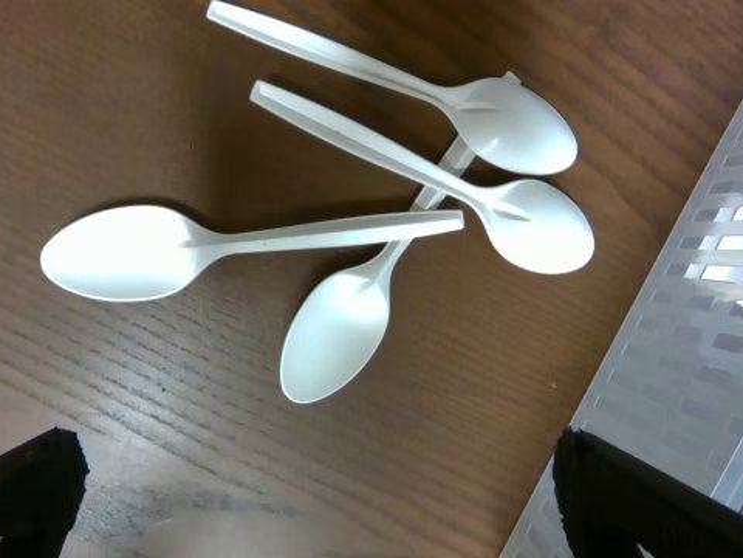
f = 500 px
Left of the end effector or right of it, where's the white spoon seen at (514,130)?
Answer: right
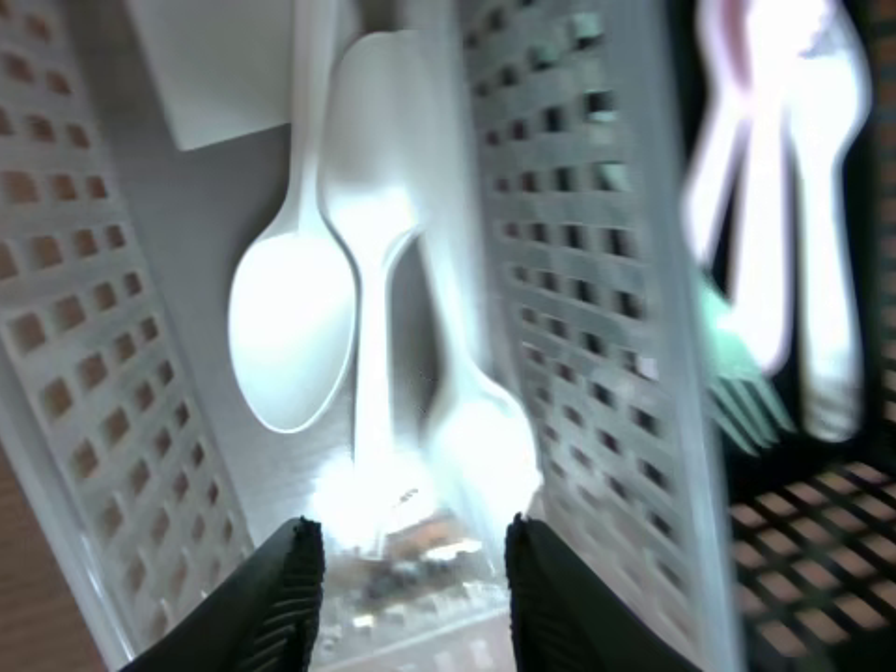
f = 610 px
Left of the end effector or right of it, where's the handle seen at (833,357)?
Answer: right
